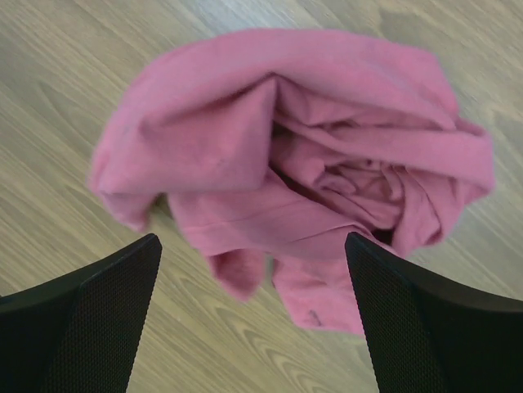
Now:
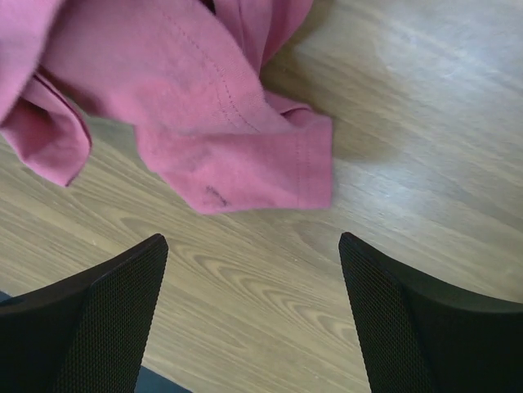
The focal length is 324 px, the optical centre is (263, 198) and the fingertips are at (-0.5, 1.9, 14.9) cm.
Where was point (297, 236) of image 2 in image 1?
[355, 353]
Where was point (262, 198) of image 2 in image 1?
[345, 326]
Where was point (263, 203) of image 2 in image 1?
[345, 329]
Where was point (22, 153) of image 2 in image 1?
[216, 276]
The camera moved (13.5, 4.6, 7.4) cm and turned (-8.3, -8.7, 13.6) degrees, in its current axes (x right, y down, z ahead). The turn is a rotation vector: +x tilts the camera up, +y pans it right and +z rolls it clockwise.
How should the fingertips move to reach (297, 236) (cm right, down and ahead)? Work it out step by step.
Same point in image 1: (355, 353)
Lens distortion: small
With the camera's turn undone = (355, 353) rotated by (8.3, 8.7, -13.6) degrees = (434, 275)
Parallax in x = 434 − 297 = 137 px
Pixels from centre = 434 − 263 = 171 px
Depth = (focal length × move right − pixels from centre × move ahead) ÷ parallax = (324 × 13.5 − 171 × 7.4) ÷ 137 = (4374 − 1265.4) ÷ 137 = 3108.6 ÷ 137 = 22.7 cm
Right of the camera = (x − centre x) × depth ÷ focal length = (297 − 263) × 22.7 ÷ 324 = 2.4 cm
Down from the camera = (y − centre y) × depth ÷ focal length = (236 − 198) × 22.7 ÷ 324 = 2.7 cm
Offset = (right, down, depth) − fingertips = (2.4, 2.7, 22.7) − (-0.5, 1.9, 14.9) = (2.9, 0.8, 7.8) cm
If I closed now, would that point be between the fingertips? no
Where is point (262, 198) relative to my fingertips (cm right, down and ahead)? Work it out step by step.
Same point in image 1: (345, 326)
Lens distortion: small
With the camera's turn undone = (345, 326) rotated by (8.3, 8.7, -13.6) degrees = (418, 252)
Parallax in x = 418 − 262 = 156 px
Pixels from centre = 418 − 263 = 155 px
Depth = (focal length × move right − pixels from centre × move ahead) ÷ parallax = (324 × 13.5 − 155 × 7.4) ÷ 156 = (4374 − 1147) ÷ 156 = 3227 ÷ 156 = 20.7 cm
Right of the camera = (x − centre x) × depth ÷ focal length = (262 − 263) × 20.7 ÷ 324 = -0.1 cm
Down from the camera = (y − centre y) × depth ÷ focal length = (198 − 198) × 20.7 ÷ 324 = 0.0 cm
Offset = (right, down, depth) − fingertips = (-0.1, 0.0, 20.7) − (-0.5, 1.9, 14.9) = (0.4, -1.9, 5.8) cm
If I closed now, would that point be between the fingertips? no
